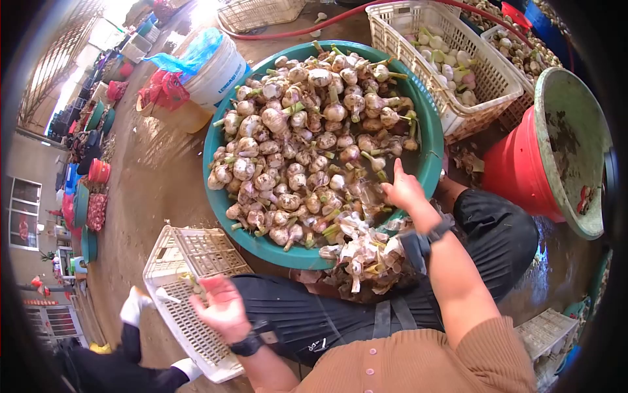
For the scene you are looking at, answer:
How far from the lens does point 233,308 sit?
0.982 feet

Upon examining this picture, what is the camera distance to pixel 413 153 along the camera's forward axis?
504 millimetres

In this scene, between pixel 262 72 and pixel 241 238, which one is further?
pixel 262 72

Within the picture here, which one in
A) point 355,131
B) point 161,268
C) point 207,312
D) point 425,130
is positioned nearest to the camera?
point 207,312

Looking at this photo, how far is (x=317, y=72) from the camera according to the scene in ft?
1.479

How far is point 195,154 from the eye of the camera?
1003 millimetres

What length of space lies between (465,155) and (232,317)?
872mm

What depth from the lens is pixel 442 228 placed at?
0.294 meters

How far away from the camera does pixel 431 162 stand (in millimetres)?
436

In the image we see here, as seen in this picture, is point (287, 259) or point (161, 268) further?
point (161, 268)

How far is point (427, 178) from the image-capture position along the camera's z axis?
432 millimetres

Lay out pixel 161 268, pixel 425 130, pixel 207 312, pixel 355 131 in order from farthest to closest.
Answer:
1. pixel 161 268
2. pixel 355 131
3. pixel 425 130
4. pixel 207 312

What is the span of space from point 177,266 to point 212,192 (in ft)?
1.548

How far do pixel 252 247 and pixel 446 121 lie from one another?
0.668 meters

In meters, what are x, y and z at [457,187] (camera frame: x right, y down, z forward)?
(0.402, -0.032, 0.443)

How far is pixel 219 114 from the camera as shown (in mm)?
631

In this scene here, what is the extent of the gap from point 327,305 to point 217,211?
0.420m

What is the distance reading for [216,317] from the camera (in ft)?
0.904

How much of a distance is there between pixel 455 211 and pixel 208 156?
2.602 ft

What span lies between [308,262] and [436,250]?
11.95 inches

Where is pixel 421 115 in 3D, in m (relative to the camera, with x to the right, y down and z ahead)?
(0.320, -0.242, 0.481)

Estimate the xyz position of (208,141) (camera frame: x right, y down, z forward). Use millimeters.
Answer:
(-366, -205, 630)

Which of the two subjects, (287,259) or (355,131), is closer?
(287,259)
